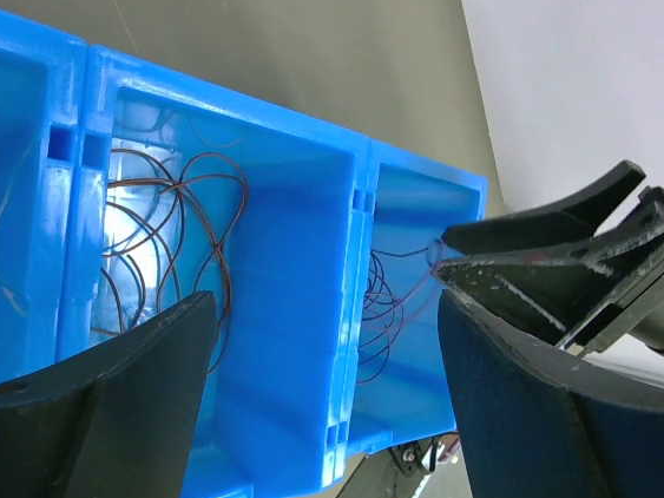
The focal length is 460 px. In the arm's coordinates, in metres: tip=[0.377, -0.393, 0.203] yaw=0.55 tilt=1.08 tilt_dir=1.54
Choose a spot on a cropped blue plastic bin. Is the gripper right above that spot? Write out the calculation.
Cropped blue plastic bin: pixel (10, 71)
Where the gripper would land: (117, 266)
Error right in the picture ≈ -0.071 m
Error up in the picture ≈ 0.076 m
Picture right, in the arm's axes = (cos(yaw), sin(yaw)) = (cos(0.55), sin(0.55)) = (0.853, 0.523)
Picture up, in the arm's axes = (-sin(yaw), cos(yaw)) = (-0.523, 0.853)
Move = error right · picture right + error up · picture up = -0.071 · (0.853, 0.523) + 0.076 · (-0.523, 0.853) = (-0.100, 0.028) m
New position = tip + move = (0.377, -0.393) + (-0.100, 0.028) = (0.277, -0.365) m
Distance to move = √((-0.100)² + 0.028²) = 0.104 m
Lined up (within 0.02 m)? 0.104 ≥ 0.02, so no
